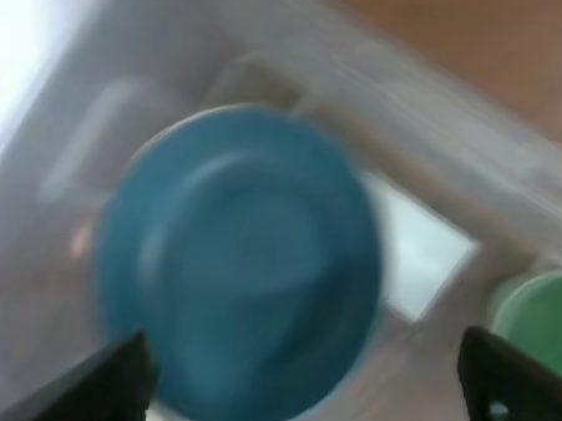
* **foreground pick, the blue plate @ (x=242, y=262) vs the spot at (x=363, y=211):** spot at (x=363, y=211)
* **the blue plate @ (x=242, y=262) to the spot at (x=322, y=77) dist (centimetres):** 16.0
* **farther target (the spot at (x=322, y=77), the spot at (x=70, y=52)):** spot at (x=70, y=52)
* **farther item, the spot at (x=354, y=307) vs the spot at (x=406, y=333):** spot at (x=406, y=333)
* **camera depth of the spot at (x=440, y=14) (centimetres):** 29.7
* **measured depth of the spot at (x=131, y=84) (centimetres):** 38.5
